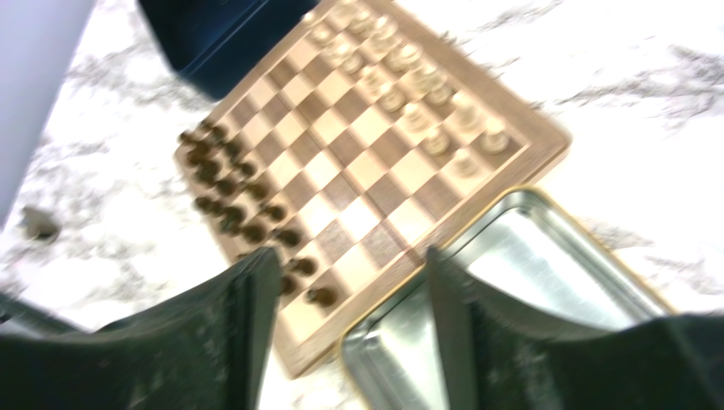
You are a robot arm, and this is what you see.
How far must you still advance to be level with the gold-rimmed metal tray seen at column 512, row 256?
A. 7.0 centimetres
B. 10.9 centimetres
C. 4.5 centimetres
A

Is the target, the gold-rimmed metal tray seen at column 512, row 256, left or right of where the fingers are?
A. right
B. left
A

